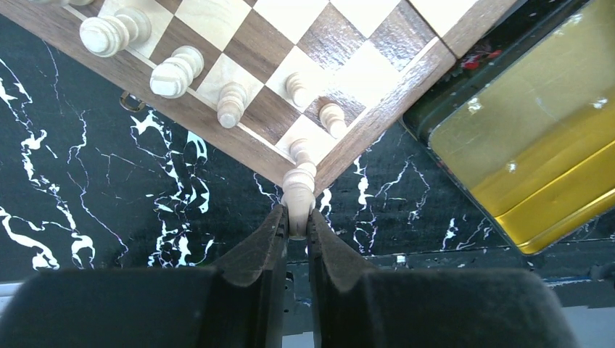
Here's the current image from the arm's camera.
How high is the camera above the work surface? about 0.217 m
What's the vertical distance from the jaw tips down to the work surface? about 0.103 m
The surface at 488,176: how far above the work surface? about 0.000 m
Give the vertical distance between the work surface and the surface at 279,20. about 0.023 m
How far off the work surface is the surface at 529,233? about 0.037 m
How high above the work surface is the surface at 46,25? about 0.023 m
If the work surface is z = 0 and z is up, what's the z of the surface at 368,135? about 0.024 m
